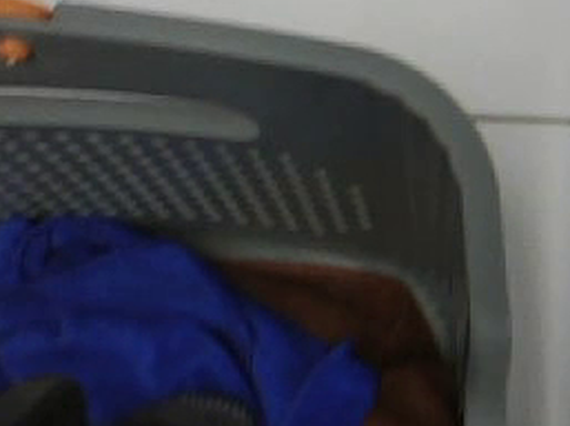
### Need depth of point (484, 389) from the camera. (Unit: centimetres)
About 25.6cm.

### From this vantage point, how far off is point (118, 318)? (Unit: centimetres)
Point (118, 318) sits about 40.4cm away.

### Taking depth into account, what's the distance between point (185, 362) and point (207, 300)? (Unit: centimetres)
About 2.4cm, straight-line.

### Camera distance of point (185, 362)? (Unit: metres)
That's 0.394m.

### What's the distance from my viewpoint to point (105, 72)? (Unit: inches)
I'd estimate 12.0in.

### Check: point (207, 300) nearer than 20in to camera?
yep

